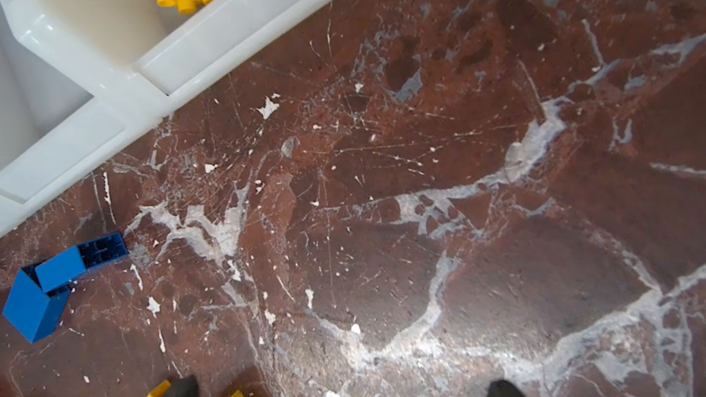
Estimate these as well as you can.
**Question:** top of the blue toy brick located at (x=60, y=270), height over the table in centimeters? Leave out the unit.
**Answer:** 3.2

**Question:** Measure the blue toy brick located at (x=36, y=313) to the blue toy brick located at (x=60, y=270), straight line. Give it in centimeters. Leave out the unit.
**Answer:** 6.1

